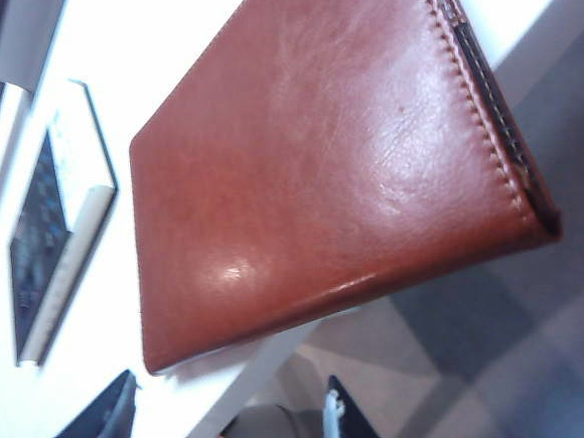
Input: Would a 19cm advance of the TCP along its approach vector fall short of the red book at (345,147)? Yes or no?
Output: No.
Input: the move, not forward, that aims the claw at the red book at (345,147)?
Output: Right 3.3cm, then up 1.5cm.
